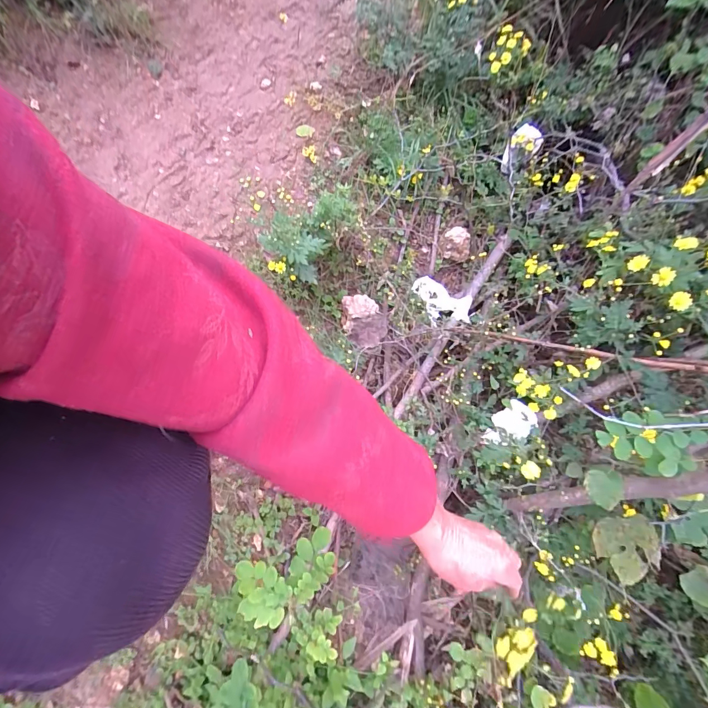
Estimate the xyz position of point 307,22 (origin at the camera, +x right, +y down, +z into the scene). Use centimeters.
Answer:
(-10.7, -76.1, 83.9)

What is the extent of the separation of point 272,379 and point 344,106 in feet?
2.419

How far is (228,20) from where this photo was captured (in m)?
0.815

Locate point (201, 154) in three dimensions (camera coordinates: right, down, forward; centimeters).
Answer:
(-30.3, -39.5, 72.6)

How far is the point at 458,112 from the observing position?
31.24 inches

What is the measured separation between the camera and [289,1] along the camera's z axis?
0.858 m

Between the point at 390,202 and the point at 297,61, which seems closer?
the point at 390,202

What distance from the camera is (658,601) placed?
2.384 feet

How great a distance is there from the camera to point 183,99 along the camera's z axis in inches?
29.60

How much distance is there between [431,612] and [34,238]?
608 mm

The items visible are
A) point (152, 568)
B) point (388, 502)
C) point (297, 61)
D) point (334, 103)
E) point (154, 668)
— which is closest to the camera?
point (152, 568)

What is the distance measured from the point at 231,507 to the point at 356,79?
0.902 meters

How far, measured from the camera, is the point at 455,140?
2.499ft

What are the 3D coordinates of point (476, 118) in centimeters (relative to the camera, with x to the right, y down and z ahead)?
(27.0, -52.0, 81.0)

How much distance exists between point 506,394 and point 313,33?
36.33 inches

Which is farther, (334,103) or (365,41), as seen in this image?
(365,41)

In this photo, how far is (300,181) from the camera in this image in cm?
73.3

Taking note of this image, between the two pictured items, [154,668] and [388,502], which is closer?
[388,502]

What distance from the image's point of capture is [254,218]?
2.248ft

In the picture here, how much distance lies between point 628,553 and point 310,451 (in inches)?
17.61

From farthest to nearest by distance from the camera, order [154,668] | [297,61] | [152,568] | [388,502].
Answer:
[297,61] > [154,668] > [388,502] > [152,568]

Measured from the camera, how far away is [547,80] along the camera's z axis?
775 millimetres

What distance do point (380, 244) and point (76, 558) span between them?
0.657 metres
